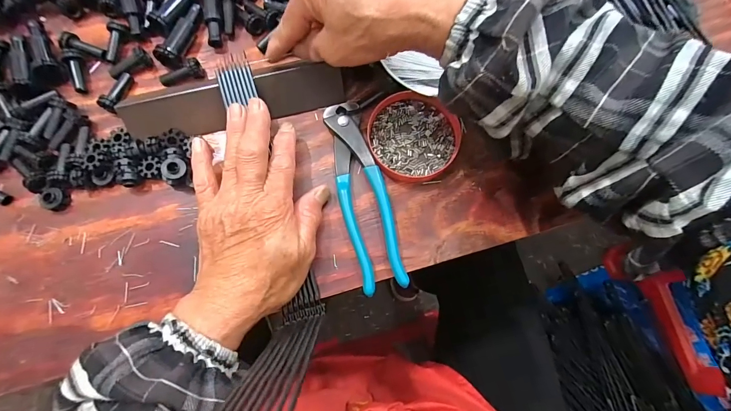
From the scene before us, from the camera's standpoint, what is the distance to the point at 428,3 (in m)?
0.208

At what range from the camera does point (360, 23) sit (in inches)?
8.75

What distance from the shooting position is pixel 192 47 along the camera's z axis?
1.084 feet

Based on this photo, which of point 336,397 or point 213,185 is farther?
point 336,397

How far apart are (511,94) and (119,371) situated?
0.269 metres

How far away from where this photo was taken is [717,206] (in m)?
0.159

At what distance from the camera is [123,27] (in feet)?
1.059

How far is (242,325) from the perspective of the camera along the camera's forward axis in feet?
0.773

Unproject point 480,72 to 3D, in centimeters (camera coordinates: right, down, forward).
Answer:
(6.4, -7.5, 19.2)

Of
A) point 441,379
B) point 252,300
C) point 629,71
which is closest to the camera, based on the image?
point 629,71

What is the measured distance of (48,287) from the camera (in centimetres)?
27.9

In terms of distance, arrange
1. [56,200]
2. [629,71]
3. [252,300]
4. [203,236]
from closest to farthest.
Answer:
[629,71]
[252,300]
[203,236]
[56,200]

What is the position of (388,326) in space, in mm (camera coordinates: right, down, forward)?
(69, 359, 1015)

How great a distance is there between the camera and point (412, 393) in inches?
18.73

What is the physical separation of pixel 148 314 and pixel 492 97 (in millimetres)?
299

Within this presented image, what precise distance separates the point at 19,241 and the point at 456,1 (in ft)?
1.267

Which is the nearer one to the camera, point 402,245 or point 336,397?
point 402,245

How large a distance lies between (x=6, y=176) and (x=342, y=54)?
31.9cm

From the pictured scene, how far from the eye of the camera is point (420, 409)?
0.430 metres

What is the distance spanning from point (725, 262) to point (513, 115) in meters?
0.122

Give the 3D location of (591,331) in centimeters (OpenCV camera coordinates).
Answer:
(58.4, 32.6, 88.3)

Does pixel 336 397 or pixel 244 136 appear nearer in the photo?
pixel 244 136
